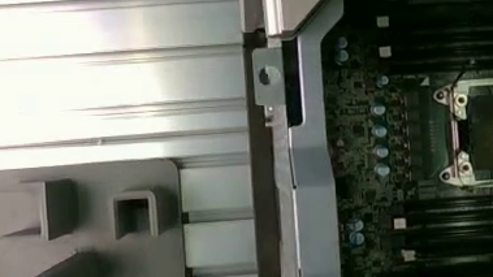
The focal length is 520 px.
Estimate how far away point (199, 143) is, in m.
0.371
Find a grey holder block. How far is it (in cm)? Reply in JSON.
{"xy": [55, 220], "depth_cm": 33.6}
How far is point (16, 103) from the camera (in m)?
0.368
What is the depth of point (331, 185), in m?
0.203
